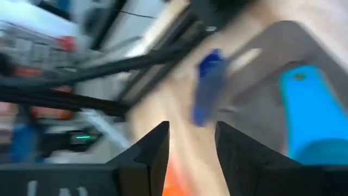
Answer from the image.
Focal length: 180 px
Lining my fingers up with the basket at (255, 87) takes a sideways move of 10.3 cm to the right.
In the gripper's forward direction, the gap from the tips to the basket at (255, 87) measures 14.6 cm.
